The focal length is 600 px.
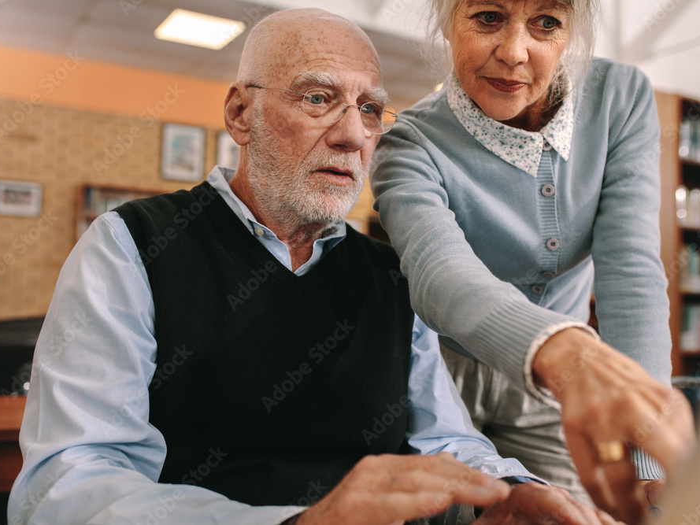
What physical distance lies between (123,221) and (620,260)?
1.01 meters

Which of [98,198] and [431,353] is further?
[98,198]

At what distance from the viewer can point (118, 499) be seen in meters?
0.93

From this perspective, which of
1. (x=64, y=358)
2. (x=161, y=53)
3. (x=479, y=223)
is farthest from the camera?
(x=161, y=53)

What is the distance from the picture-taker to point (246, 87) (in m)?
1.49

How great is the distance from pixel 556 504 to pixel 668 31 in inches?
227

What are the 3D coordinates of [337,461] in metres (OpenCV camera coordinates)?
(-0.03, 0.42, 1.26)

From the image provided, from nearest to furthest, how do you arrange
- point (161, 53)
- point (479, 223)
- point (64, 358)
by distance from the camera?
point (64, 358) < point (479, 223) < point (161, 53)

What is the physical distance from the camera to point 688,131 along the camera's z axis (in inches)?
191

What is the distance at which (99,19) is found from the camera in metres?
4.97

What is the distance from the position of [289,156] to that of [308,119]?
0.10 metres

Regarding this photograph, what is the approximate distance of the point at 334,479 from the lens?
3.98 ft

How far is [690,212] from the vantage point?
487 centimetres

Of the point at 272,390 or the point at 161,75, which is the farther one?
the point at 161,75

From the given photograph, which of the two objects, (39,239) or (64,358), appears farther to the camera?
(39,239)

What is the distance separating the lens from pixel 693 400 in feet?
4.02

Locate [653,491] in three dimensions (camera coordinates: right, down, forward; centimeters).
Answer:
(51, 39, 103)

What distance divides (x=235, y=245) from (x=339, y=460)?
511mm

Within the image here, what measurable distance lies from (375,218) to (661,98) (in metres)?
2.50

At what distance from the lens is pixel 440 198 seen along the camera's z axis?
1.17 metres

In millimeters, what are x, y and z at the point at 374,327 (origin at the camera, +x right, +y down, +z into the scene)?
(55, 147, 1369)

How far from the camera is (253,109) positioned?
4.82 ft

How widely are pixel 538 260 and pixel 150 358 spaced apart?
0.84 m
